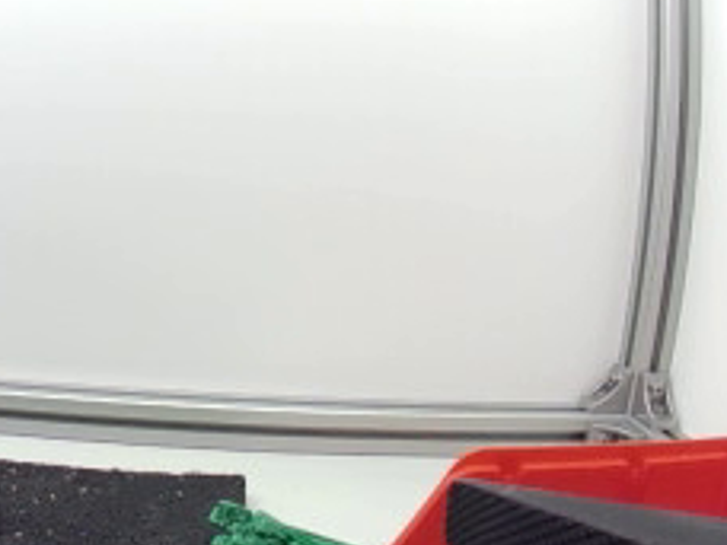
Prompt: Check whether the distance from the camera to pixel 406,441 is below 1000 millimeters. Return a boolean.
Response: True

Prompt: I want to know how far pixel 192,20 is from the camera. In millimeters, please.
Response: Approx. 571 millimeters

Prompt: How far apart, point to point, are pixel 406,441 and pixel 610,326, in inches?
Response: Approx. 9.1 inches

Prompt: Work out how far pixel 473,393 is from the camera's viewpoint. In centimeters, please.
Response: Approx. 66.6 centimeters

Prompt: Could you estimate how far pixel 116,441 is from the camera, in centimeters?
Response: Approx. 57.4 centimeters

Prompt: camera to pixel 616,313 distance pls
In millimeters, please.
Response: Approx. 676 millimeters

